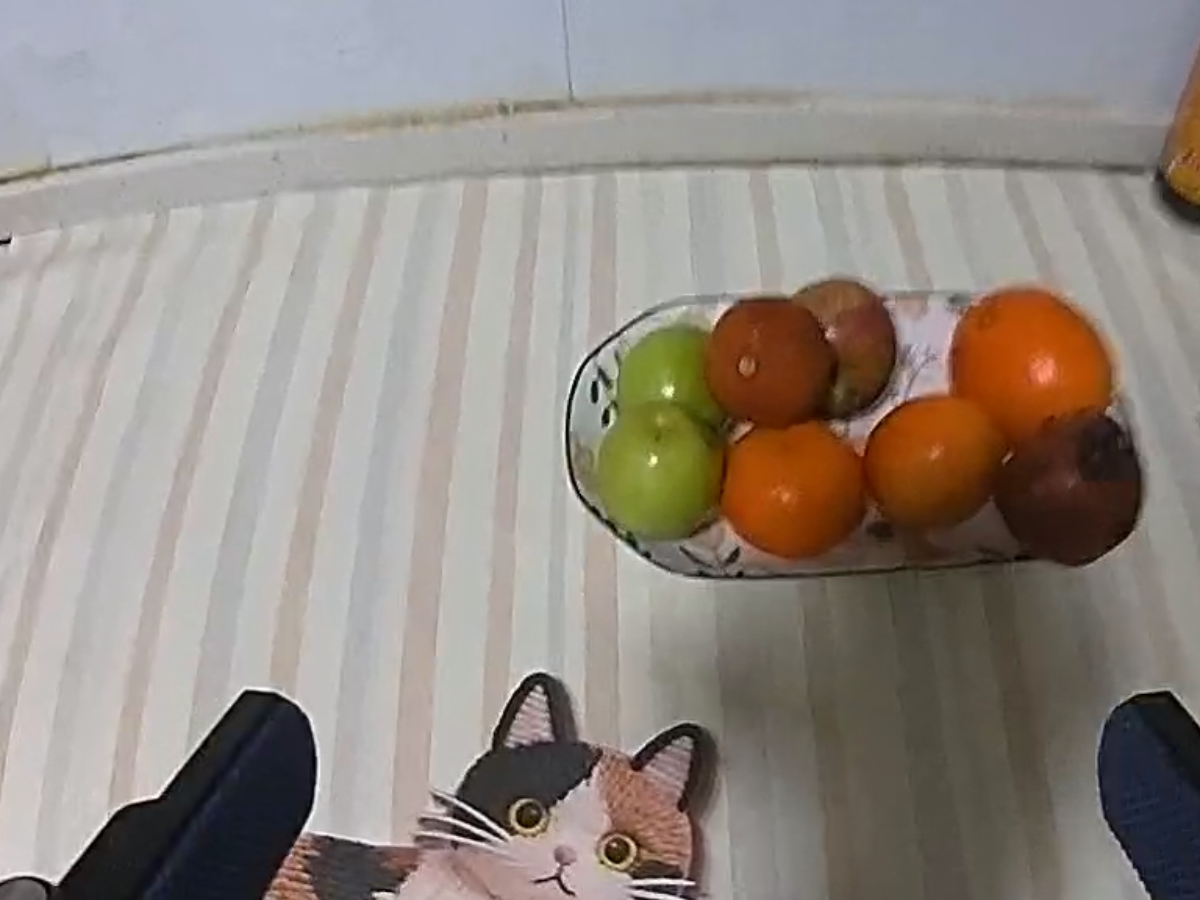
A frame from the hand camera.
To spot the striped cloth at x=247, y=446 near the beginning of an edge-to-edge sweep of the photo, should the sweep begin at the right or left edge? Left
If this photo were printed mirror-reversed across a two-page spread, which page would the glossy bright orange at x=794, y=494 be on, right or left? Left
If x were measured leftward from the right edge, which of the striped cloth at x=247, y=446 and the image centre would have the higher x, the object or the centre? The object
